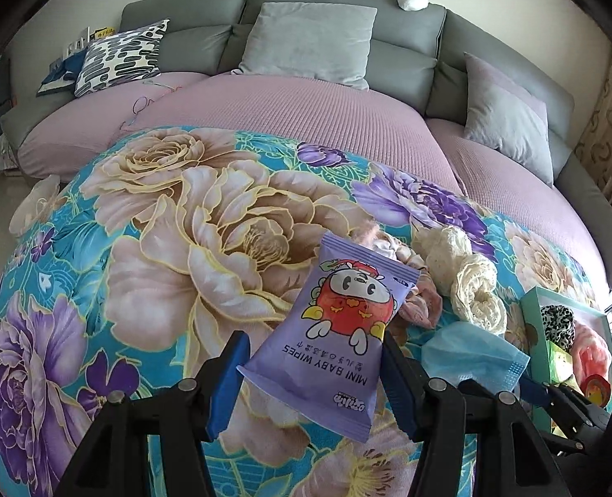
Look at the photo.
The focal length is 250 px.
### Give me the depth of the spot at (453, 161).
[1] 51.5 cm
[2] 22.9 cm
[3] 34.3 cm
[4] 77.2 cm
[1]

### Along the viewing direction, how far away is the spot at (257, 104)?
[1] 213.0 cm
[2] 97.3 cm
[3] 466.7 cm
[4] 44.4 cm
[4]

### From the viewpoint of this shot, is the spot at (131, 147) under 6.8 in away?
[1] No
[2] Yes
[1]

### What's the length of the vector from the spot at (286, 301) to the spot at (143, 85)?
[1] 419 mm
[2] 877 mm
[2]

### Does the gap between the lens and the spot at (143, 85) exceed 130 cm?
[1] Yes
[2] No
[2]

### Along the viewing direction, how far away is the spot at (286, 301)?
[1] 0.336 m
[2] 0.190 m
[2]

